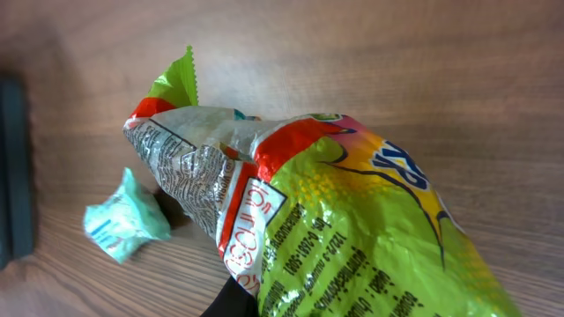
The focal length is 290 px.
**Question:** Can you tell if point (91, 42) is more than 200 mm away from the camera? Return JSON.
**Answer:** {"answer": true}

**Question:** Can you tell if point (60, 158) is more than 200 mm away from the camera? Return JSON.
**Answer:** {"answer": true}

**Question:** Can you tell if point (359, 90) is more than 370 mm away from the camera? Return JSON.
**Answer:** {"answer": false}

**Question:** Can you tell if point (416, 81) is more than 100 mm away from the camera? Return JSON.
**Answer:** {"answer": true}

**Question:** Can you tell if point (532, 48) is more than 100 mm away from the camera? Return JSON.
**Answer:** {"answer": true}

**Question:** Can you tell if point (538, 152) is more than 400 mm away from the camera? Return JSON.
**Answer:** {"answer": false}

